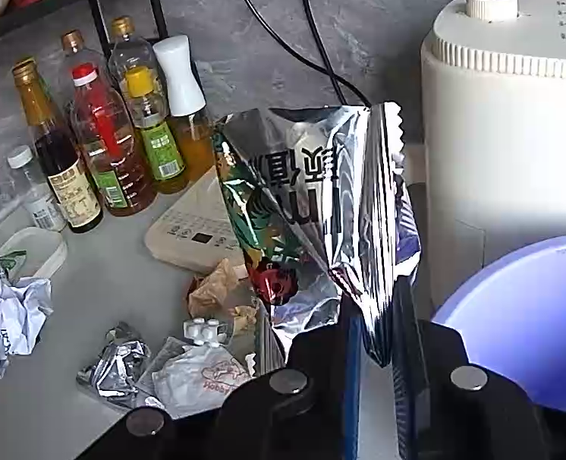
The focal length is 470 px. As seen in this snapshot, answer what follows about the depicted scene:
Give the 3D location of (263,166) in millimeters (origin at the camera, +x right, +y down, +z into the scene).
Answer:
(-5, -17, 126)

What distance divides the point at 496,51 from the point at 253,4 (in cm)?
39.7

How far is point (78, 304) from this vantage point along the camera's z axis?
20.63 inches

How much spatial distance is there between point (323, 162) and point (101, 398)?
394mm

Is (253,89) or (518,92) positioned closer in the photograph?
(518,92)

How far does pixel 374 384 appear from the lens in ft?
1.204

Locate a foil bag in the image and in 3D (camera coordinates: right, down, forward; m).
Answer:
[321,212], at (0.010, -0.005, 0.119)

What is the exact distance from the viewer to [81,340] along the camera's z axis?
1.565 feet

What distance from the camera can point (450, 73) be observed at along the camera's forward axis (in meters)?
0.242

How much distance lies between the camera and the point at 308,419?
77 millimetres

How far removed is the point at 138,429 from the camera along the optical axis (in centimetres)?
7.1

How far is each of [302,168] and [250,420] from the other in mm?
70

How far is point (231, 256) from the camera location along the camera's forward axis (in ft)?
1.611

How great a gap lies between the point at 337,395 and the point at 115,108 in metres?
0.590

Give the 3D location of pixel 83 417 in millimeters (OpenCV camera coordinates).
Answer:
(-197, 182, 397)

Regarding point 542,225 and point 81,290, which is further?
point 81,290

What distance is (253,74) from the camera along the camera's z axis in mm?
604

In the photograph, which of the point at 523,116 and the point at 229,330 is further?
the point at 229,330
